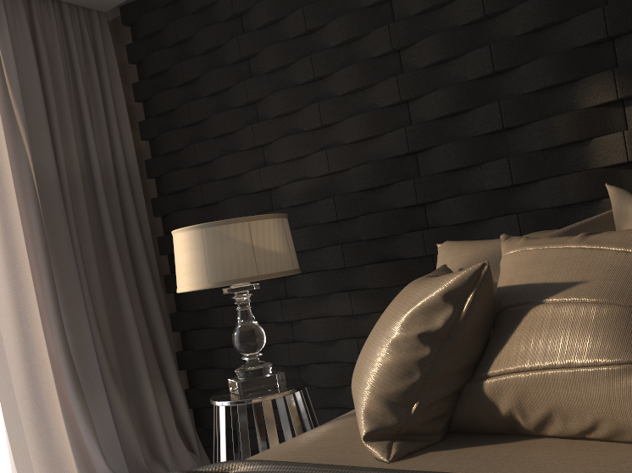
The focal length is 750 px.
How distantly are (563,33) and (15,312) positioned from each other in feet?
8.09

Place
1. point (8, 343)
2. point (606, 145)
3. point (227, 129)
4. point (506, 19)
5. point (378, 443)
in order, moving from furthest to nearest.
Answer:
1. point (227, 129)
2. point (8, 343)
3. point (506, 19)
4. point (606, 145)
5. point (378, 443)

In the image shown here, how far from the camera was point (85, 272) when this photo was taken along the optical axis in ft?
11.6

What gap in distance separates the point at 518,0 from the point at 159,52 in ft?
6.23

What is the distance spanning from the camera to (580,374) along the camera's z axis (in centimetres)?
137

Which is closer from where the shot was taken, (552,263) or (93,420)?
(552,263)

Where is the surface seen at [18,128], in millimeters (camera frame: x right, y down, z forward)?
(-1306, -476, 3365)

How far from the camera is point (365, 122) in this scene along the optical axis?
2.95 m

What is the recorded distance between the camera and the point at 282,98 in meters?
3.22

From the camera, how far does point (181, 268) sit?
2.68 meters

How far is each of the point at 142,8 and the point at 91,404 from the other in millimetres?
1965

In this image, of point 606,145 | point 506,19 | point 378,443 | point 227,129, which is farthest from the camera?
point 227,129

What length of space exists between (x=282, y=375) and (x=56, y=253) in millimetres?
1338

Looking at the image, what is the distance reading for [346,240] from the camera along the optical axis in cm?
312

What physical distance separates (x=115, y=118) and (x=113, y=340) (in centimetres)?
114

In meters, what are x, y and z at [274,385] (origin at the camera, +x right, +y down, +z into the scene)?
(-0.15, 0.55, 2.74)

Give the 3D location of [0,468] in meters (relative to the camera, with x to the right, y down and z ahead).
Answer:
(-1.30, 0.96, 3.13)

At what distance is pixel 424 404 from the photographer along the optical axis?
1561 mm

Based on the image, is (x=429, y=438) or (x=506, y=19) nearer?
(x=429, y=438)

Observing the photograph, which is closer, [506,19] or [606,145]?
[606,145]

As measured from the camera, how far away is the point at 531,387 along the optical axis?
1.45m

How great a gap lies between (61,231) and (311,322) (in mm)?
1230

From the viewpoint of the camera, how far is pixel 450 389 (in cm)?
158
